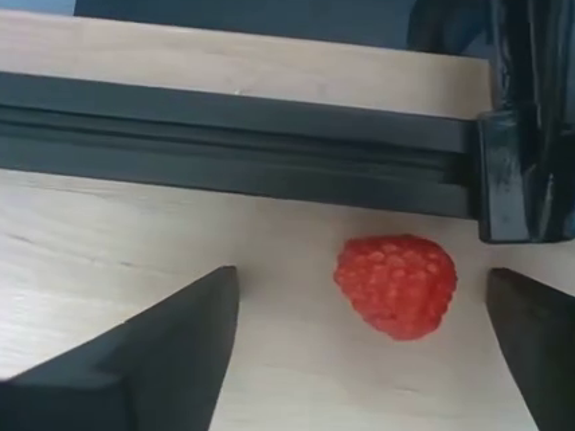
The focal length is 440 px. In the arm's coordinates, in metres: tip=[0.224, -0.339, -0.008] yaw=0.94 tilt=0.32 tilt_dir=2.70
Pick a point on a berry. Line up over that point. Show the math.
Berry: at (396, 285)
Going straight down, the gripper lands at: (370, 296)
Error right in the picture ≈ 0.006 m
Error up in the picture ≈ 0.004 m
Picture right, in the arm's axes = (cos(yaw), sin(yaw)) = (cos(0.94), sin(0.94)) = (0.590, 0.808)
Picture up, in the arm's axes = (-sin(yaw), cos(yaw)) = (-0.808, 0.590)
Move = error right × picture right + error up × picture up = 0.006 × (0.590, 0.808) + 0.004 × (-0.808, 0.590) = (0.000, 0.007) m
Target = tip + move = (0.224, -0.339) + (0.000, 0.007) = (0.224, -0.332) m
Distance to move = √(0.000² + 0.007²) = 0.007 m
Lined up already (within 0.02 m)? 0.007 < 0.02, so yes
